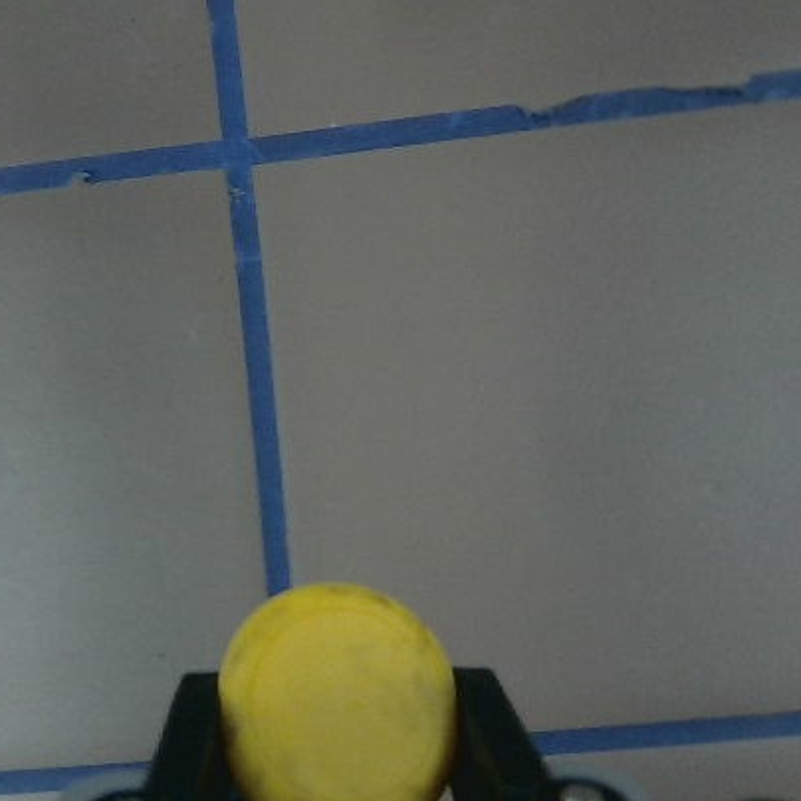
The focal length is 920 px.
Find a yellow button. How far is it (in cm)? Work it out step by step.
Position in the image: (334, 681)
Endpoints: (223, 716), (455, 716)
Size in pixels = 455 - 223 = 232 px
Physical size ~ 3.6 cm
Distance = focal length * physical size / size in pixels = 920 * 3.6 / 232 = 14.3 cm
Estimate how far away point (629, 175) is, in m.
0.337
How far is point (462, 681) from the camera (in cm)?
15.2
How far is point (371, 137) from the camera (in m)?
0.341
